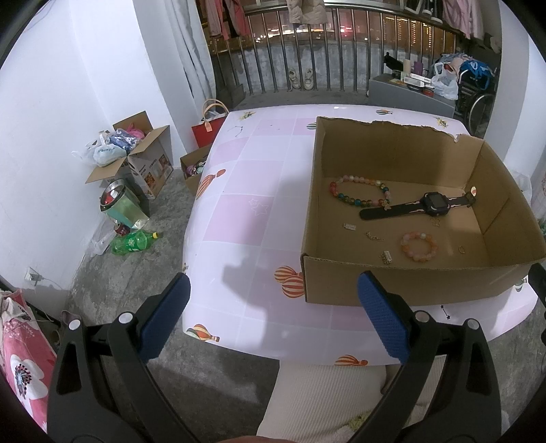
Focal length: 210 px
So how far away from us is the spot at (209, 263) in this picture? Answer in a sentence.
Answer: The distance from the camera to the spot at (209, 263) is 28.1 centimeters.
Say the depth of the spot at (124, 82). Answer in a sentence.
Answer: Looking through the camera, the spot at (124, 82) is about 78.3 centimeters away.
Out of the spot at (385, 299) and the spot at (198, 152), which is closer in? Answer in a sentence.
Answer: Looking at the spot at (385, 299) and the spot at (198, 152), the camera sits closer to the spot at (385, 299).
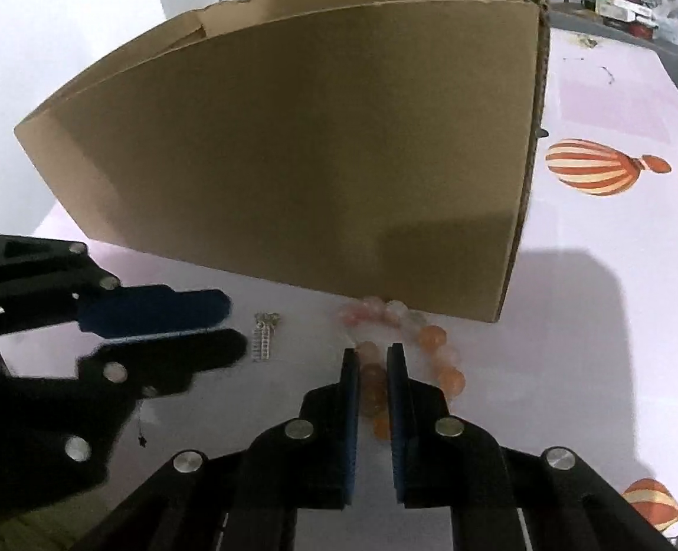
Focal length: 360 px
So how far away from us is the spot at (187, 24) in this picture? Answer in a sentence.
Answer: The distance from the camera to the spot at (187, 24) is 26.6 centimeters.
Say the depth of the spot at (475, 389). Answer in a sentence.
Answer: Looking through the camera, the spot at (475, 389) is about 11.8 centimeters away.
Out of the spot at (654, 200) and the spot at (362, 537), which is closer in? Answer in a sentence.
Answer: Looking at the spot at (654, 200) and the spot at (362, 537), the camera sits closer to the spot at (362, 537).
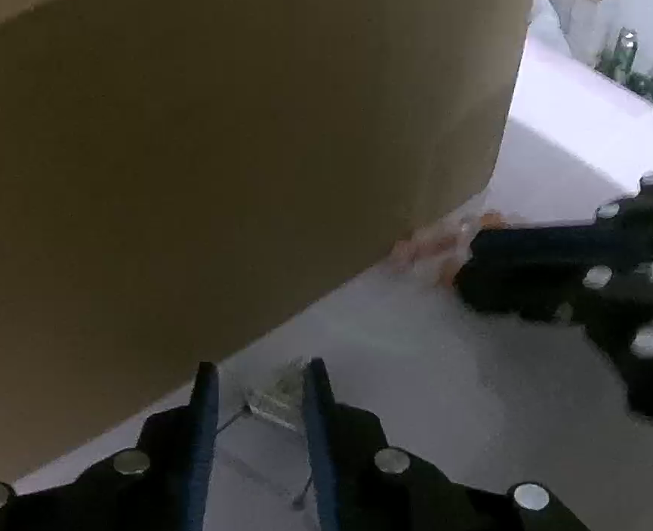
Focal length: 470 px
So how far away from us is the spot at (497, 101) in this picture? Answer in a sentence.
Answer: The distance from the camera to the spot at (497, 101) is 13.7 centimeters.
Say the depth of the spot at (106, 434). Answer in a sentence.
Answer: Looking through the camera, the spot at (106, 434) is about 11.6 centimeters away.
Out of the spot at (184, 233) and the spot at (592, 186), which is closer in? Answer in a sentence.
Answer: Looking at the spot at (184, 233) and the spot at (592, 186), the camera sits closer to the spot at (184, 233).
